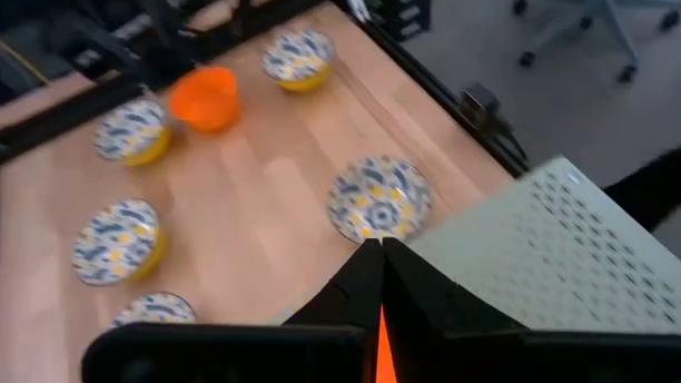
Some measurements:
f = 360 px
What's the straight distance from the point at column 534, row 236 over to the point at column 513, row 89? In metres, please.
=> 1.466 metres
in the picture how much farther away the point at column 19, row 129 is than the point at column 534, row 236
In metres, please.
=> 0.401 metres
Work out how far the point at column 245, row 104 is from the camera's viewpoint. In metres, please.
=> 0.642 metres
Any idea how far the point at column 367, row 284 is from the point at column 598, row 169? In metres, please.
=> 1.549 metres
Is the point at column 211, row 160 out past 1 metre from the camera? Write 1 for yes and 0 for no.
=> 0
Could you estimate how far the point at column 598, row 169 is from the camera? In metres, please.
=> 1.304 metres
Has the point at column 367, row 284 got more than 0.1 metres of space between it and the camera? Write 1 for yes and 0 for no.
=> 0
